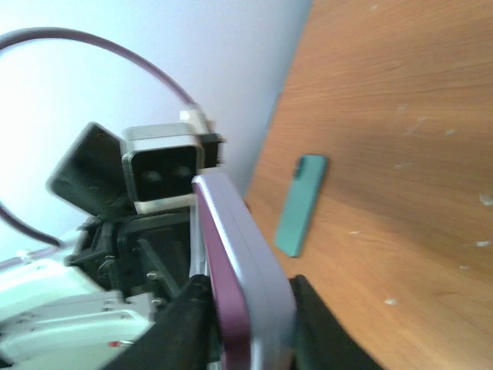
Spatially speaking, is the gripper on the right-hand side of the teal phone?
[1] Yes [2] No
2
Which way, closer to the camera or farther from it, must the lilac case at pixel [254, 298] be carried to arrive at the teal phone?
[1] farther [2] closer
1
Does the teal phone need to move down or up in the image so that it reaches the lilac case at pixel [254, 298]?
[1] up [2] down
2
